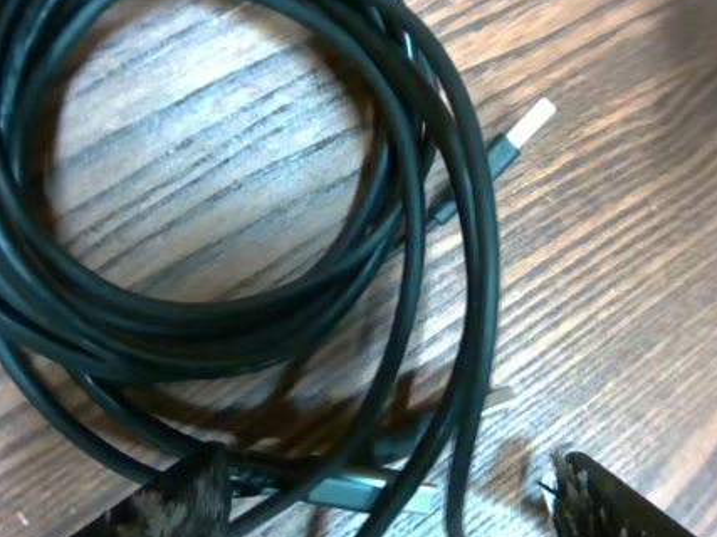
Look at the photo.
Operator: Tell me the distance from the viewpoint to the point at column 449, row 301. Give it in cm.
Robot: approximately 13.9 cm
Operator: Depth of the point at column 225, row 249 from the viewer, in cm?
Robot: approximately 12.9 cm
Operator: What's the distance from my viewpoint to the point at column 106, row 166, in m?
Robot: approximately 0.124 m
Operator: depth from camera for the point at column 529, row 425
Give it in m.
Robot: approximately 0.144 m
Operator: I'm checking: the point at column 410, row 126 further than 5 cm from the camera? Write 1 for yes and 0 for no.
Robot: 1
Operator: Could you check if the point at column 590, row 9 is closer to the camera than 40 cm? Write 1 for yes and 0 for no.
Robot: 1
